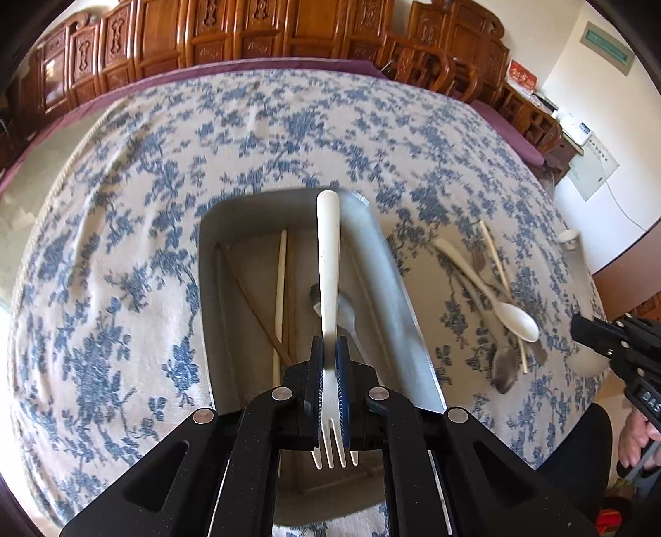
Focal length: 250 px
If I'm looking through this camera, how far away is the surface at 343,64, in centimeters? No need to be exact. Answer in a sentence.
The range from the camera to the surface at 343,64 is 80 centimeters.

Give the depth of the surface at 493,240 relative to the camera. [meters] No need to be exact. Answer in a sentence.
Along the camera's viewing axis, the surface at 493,240 is 0.28 meters out.

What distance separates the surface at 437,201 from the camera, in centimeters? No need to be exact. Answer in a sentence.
The z-distance from the camera to the surface at 437,201 is 29 centimeters.

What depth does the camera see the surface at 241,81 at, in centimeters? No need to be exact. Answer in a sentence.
The distance between the lens and the surface at 241,81 is 38 centimeters.

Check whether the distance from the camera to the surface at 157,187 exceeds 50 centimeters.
No.

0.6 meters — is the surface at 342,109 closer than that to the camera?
Yes.

